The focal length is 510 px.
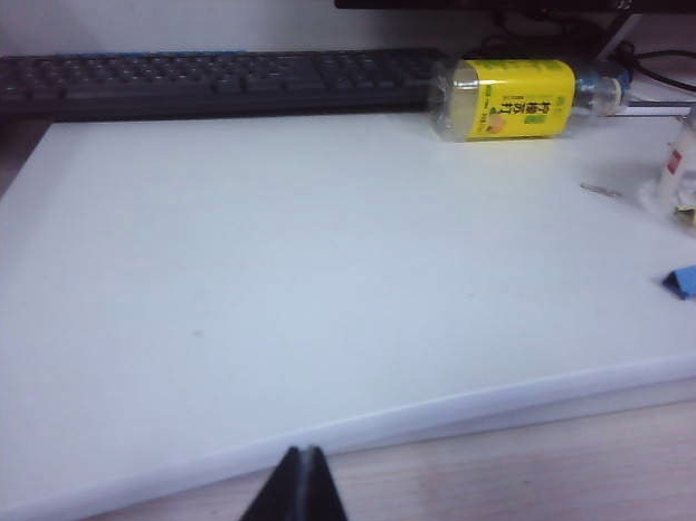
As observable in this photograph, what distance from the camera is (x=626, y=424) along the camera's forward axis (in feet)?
0.906

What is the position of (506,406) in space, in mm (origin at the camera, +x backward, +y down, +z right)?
(-222, 64, 70)

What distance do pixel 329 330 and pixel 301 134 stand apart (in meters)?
0.230

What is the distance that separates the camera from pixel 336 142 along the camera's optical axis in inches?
16.25

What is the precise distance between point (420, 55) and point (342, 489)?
44.6 cm

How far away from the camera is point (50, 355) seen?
21.9cm

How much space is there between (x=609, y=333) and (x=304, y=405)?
154 millimetres

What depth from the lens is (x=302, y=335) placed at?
237 millimetres

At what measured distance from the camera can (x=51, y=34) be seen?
50.0 centimetres

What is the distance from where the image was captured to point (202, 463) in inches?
7.25

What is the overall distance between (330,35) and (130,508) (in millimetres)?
488

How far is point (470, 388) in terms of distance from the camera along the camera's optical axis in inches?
8.51

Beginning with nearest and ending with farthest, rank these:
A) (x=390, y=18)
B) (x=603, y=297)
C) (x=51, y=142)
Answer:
1. (x=603, y=297)
2. (x=51, y=142)
3. (x=390, y=18)

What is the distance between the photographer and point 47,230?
29.3cm

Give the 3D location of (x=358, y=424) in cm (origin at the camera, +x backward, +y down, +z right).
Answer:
(-20.1, 6.5, 0.4)

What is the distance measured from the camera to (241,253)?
0.284 metres

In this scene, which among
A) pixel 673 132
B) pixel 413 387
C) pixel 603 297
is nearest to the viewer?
pixel 413 387

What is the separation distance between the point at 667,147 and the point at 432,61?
23.1 centimetres

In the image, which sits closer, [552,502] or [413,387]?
[413,387]

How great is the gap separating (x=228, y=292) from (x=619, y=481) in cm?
21.5

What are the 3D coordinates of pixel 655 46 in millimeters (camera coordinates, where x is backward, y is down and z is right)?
(-623, -266, 381)

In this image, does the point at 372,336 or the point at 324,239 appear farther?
the point at 324,239

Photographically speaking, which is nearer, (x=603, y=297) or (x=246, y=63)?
(x=603, y=297)
